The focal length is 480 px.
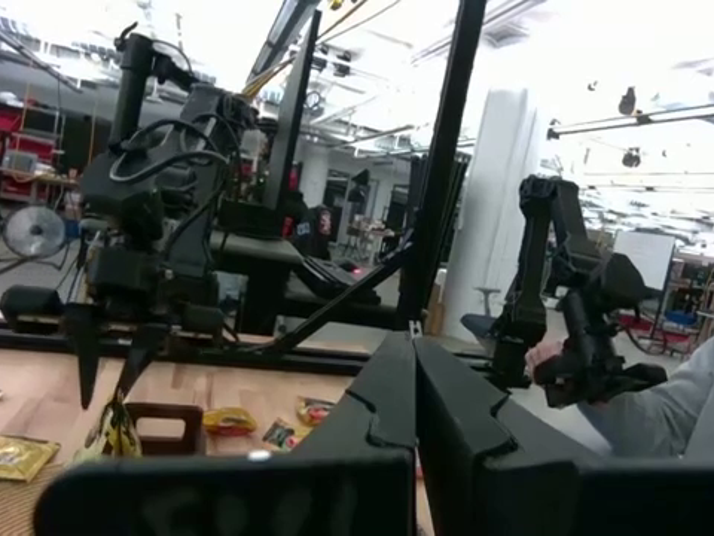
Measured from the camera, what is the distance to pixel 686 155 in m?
4.314

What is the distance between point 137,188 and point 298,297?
2.257 ft

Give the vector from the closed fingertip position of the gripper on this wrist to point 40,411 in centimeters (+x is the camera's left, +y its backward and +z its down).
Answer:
(34.6, -40.3, 13.1)

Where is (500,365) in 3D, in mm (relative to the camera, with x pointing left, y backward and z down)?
(-262, -870, 178)

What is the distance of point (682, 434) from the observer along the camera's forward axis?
0.573 metres

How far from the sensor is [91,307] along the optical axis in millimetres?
446

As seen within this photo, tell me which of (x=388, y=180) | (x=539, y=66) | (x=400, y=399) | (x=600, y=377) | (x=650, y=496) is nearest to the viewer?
(x=650, y=496)

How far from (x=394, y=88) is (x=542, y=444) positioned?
4.989m

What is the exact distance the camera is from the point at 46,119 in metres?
4.610

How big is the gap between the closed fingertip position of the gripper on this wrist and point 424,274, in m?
0.717

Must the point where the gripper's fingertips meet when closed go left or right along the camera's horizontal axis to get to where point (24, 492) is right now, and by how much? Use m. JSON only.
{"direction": "left", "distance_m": 0.277}

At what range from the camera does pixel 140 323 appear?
1.474 feet

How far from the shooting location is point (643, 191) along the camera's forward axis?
15.227 feet

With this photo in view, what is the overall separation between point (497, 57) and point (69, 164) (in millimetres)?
3868

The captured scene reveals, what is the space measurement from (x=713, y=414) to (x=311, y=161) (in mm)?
5005

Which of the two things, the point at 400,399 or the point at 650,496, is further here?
the point at 400,399

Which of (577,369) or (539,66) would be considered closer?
(577,369)

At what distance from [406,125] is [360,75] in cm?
66.5

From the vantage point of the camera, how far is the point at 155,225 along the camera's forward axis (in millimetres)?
478

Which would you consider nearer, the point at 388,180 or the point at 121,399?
the point at 121,399

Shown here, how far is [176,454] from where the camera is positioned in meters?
0.442

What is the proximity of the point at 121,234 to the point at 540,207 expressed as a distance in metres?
0.641

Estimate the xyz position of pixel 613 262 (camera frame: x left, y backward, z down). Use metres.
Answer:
(-0.331, -0.608, -0.007)

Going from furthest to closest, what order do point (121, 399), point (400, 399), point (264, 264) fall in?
point (264, 264), point (121, 399), point (400, 399)

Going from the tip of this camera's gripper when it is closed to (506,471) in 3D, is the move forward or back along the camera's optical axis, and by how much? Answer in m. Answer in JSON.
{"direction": "back", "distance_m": 0.055}

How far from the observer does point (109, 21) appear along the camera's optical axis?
14.199ft

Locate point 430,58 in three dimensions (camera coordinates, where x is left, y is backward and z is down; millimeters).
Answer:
(-678, -4409, -1922)
